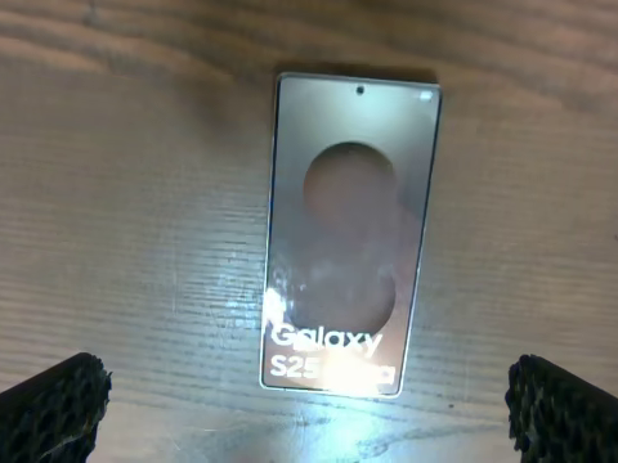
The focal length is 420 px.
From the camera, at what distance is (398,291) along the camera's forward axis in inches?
8.42

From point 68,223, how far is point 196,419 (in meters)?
0.128

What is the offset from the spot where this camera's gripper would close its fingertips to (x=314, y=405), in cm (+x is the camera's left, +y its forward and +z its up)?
(-0.4, 14.2, -6.5)

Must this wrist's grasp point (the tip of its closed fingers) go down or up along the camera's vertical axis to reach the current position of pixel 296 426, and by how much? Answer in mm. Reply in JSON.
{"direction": "down", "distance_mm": 79}

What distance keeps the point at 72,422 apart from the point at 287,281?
0.437 feet

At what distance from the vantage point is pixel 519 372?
9.3 centimetres

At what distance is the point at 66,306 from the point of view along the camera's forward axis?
22.0 centimetres

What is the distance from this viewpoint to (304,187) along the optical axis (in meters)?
0.201

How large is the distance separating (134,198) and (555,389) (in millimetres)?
192

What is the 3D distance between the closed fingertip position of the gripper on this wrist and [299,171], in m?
0.121

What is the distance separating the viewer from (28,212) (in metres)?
0.208

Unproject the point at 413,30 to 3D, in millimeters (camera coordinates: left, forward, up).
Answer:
(-49, 193, 94)

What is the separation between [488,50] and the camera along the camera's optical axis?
0.644ft

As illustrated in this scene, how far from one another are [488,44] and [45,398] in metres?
0.215

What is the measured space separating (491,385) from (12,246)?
0.883 ft

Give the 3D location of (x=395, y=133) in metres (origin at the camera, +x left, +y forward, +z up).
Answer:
(-0.040, 0.194, 0.046)

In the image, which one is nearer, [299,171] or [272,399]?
[299,171]

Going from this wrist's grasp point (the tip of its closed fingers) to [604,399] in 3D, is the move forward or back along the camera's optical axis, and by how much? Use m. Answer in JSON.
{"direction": "back", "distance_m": 0.024}

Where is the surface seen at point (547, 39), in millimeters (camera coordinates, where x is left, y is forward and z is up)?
(-113, 196, 91)

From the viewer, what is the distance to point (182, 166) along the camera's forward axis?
0.673 ft

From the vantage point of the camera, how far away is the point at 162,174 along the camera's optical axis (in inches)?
8.10

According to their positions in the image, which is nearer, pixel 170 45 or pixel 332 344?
pixel 170 45

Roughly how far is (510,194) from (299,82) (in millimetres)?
120

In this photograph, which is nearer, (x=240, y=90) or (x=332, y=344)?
(x=240, y=90)

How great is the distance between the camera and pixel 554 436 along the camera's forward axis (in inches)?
3.20
